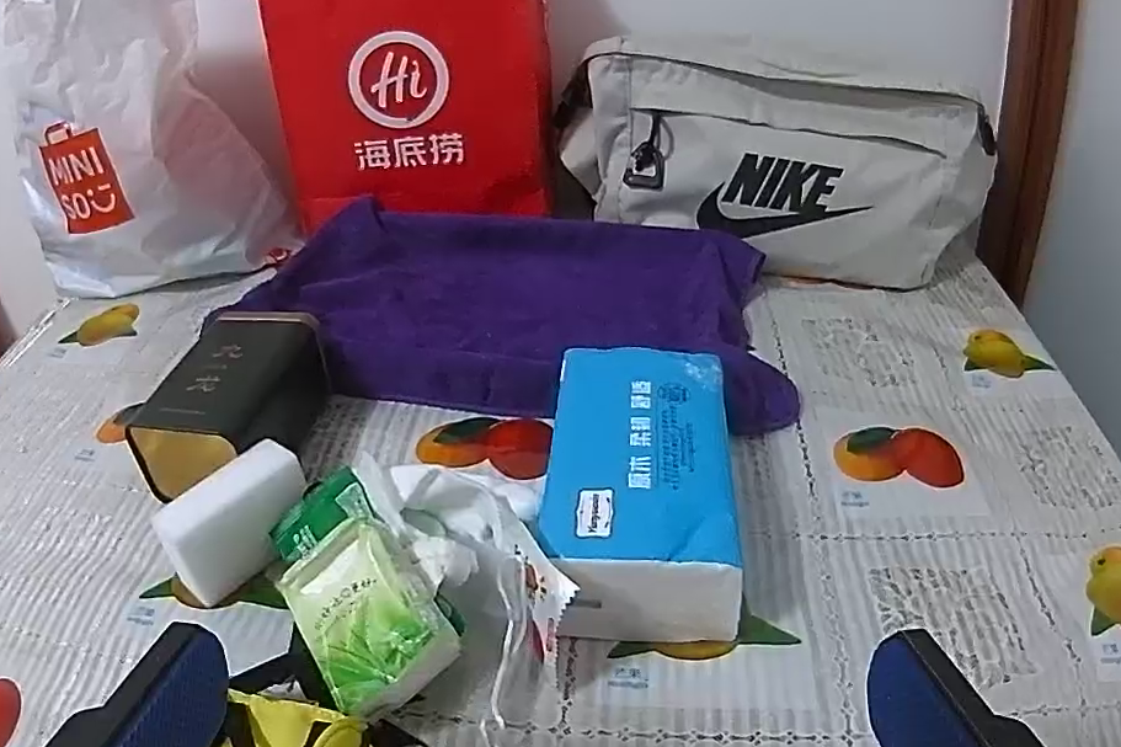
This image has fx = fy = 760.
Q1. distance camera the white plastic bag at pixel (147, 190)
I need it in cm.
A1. roughly 55 centimeters

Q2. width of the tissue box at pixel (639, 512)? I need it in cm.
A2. roughly 8 centimeters

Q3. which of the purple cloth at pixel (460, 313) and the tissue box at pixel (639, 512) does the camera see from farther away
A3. the purple cloth

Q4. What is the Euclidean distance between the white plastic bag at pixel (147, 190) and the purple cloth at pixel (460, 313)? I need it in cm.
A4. roughly 29 centimeters

